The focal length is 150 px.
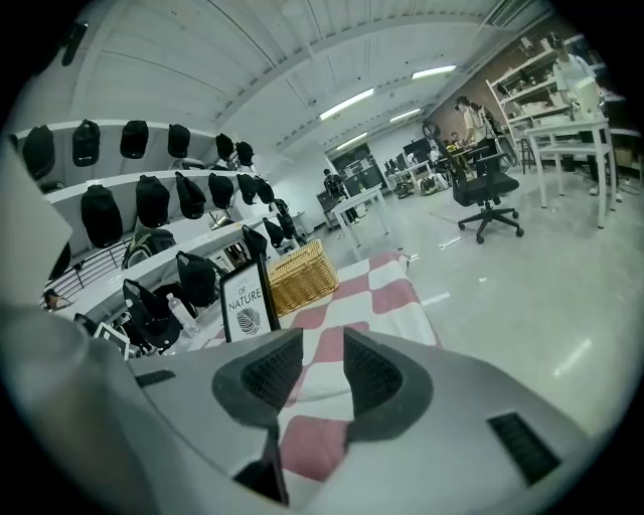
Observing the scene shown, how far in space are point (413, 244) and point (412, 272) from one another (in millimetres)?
544

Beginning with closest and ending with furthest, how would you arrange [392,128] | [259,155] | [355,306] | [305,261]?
[355,306], [305,261], [259,155], [392,128]

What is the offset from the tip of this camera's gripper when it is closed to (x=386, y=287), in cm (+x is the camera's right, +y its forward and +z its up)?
(12.6, 15.1, -0.5)

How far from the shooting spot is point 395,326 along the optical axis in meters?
0.178

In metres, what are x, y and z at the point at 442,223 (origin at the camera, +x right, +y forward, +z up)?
(1.519, 1.584, 0.391)

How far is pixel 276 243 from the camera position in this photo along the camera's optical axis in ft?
3.842

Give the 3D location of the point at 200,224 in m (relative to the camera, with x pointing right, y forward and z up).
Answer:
(-2.823, 2.980, 0.709)

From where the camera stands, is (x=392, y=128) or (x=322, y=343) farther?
(x=392, y=128)

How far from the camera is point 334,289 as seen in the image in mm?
340

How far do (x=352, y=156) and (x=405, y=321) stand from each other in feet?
17.615

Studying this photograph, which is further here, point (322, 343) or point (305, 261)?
point (305, 261)

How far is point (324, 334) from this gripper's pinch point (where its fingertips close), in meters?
0.153

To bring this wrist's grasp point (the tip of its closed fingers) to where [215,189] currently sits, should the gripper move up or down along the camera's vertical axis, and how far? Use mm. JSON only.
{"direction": "up", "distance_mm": 451}

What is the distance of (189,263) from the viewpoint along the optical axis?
507 mm

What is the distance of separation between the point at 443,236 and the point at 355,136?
429.7 centimetres

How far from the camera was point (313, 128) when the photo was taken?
3.030 m

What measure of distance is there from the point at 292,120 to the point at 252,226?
10.300 feet

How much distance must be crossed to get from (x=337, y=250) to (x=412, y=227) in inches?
52.71

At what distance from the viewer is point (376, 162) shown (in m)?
4.290

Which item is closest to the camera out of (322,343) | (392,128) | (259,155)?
(322,343)

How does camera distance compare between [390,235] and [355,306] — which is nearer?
[355,306]

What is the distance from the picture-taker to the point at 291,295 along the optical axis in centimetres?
34.0

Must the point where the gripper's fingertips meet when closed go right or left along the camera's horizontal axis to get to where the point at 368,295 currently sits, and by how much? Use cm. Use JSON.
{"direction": "right", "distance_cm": 9.5}

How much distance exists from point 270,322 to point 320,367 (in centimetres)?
14.1

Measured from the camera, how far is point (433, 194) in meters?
2.838

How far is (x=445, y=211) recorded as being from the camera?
1.820 meters

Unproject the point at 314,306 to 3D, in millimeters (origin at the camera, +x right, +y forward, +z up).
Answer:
(-15, 328, -115)
